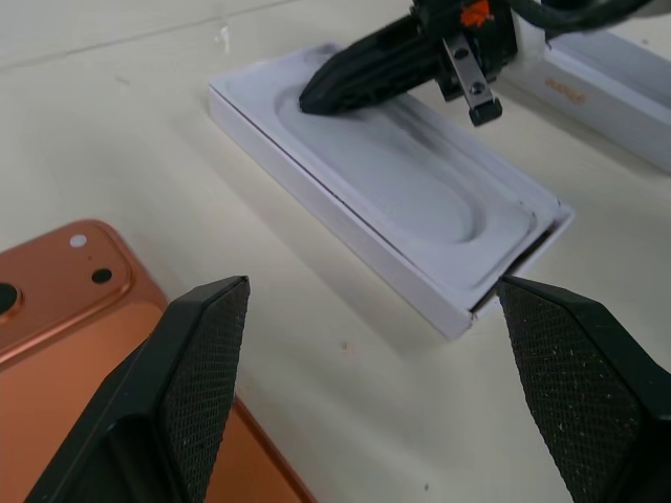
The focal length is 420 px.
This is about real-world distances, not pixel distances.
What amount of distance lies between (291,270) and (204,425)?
118mm

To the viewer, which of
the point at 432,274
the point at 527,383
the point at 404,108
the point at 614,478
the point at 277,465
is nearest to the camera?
the point at 614,478

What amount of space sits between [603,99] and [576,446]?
282 millimetres

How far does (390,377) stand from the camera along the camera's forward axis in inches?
6.52

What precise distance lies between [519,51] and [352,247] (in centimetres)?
11.3

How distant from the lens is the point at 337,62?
209mm

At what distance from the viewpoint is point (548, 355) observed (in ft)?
0.261

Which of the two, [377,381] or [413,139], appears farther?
[413,139]

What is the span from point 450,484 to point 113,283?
140 millimetres

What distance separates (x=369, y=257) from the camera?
7.34 inches

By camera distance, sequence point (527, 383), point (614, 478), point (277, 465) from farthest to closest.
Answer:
point (277, 465)
point (527, 383)
point (614, 478)

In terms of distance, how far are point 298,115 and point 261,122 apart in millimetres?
23

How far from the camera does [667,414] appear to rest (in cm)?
5.5

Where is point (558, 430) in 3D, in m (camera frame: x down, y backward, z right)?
(0.033, -0.076, 0.041)

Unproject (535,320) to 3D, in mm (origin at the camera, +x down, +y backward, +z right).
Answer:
(14, -86, 42)

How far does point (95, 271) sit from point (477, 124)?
162 millimetres

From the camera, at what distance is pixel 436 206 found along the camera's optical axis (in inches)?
7.86

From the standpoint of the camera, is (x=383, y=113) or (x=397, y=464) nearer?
(x=397, y=464)

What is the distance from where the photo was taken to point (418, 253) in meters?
0.174

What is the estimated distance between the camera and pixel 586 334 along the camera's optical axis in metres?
0.069

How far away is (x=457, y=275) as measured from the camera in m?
0.170

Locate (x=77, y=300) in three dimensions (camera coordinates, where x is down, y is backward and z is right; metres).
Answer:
(0.017, -0.145, -0.091)

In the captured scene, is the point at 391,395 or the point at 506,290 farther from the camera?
the point at 391,395
